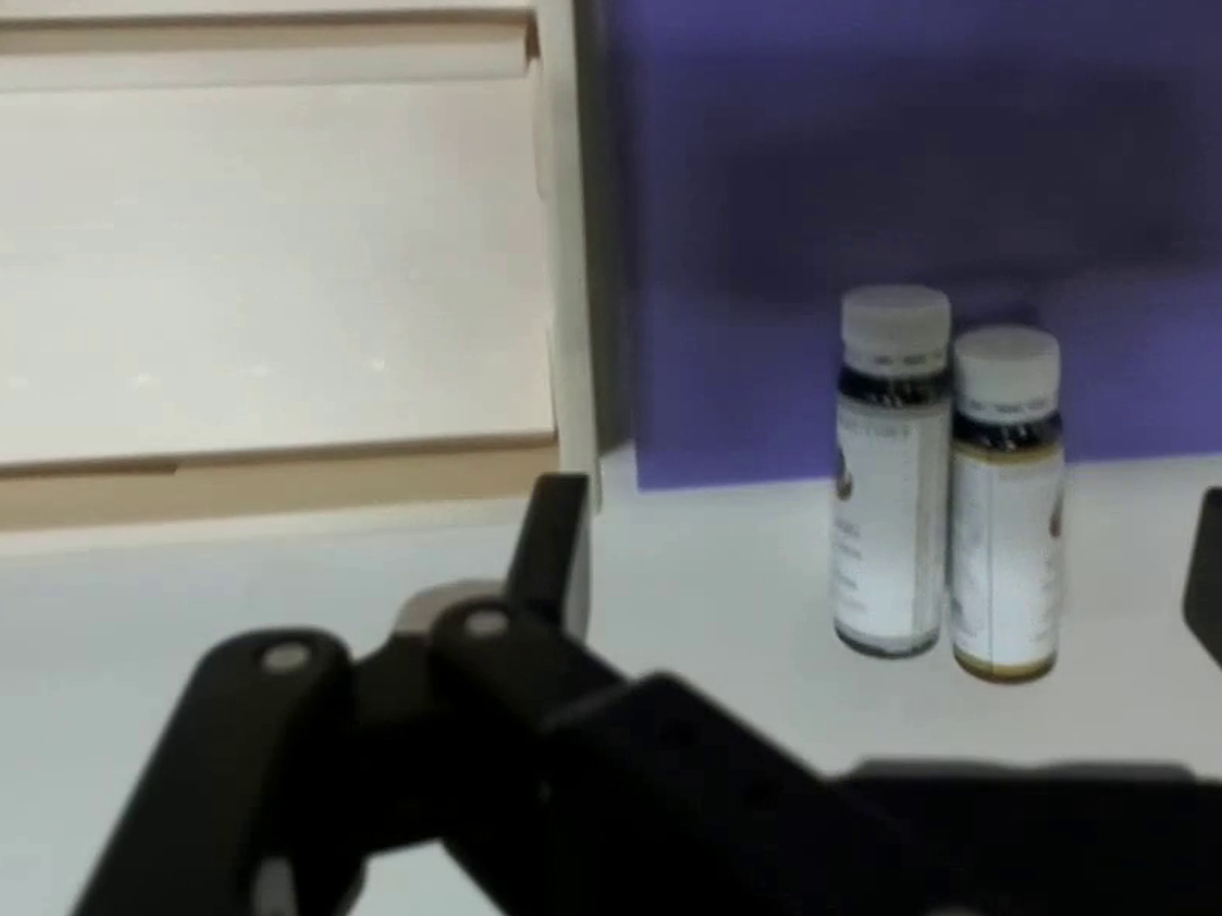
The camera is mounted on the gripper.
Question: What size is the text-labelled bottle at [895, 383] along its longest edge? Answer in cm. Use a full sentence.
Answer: Taking its longest dimension, the text-labelled bottle at [895, 383] measures about 8.5 cm.

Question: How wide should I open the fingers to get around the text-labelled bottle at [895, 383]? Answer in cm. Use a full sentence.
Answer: A grasp on the text-labelled bottle at [895, 383] requires a jaw opening of about 2.4 cm.

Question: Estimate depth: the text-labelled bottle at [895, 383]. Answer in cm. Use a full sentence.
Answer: The text-labelled bottle at [895, 383] has a depth from the camera of 23.5 cm.

